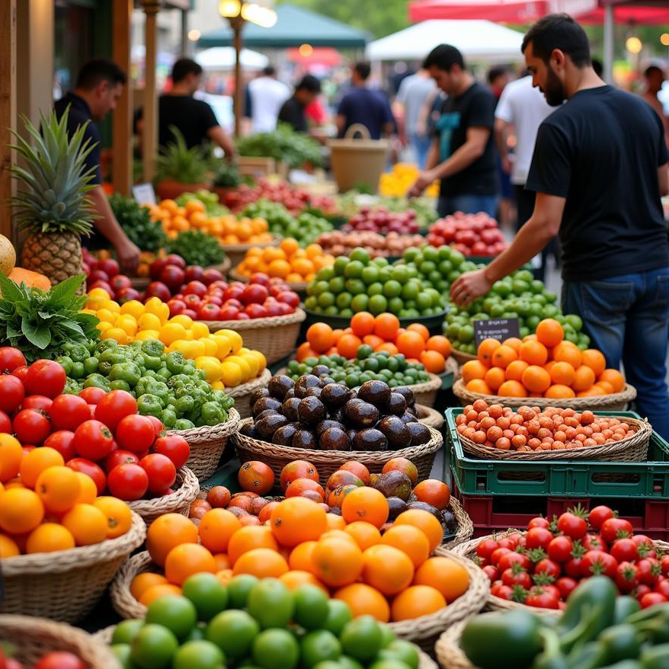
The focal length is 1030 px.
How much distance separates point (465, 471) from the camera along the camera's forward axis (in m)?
3.49

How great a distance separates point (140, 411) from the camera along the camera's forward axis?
341cm

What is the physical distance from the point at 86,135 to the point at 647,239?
3267 millimetres

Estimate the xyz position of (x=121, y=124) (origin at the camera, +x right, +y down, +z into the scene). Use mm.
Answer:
(-1518, -1496, 7333)

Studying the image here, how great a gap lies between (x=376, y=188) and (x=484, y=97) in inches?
146

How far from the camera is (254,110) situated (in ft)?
60.5

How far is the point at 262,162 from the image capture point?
38.5 feet

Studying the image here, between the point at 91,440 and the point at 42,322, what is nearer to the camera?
the point at 91,440

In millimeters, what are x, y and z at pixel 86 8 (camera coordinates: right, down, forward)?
(-2713, -3572, 11259)

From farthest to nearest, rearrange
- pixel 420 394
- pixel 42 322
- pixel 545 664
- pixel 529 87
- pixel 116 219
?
pixel 529 87 → pixel 116 219 → pixel 420 394 → pixel 42 322 → pixel 545 664

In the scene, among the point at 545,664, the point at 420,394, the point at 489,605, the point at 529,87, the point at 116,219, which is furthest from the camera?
the point at 529,87

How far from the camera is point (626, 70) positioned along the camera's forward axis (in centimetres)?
3152

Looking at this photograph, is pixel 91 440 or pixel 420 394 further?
pixel 420 394

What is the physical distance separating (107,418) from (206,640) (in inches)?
40.2

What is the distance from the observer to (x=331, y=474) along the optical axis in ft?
11.8

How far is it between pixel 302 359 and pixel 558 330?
1.28 m

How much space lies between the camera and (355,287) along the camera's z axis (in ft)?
18.2

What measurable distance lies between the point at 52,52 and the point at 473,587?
159 inches

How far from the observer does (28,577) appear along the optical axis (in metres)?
2.36

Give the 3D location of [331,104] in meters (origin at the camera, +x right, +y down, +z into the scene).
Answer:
(-0.12, -8.33, 37.24)

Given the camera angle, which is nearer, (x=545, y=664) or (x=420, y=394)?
(x=545, y=664)

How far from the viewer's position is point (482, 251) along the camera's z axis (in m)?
7.09

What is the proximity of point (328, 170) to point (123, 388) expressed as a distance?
59.0ft
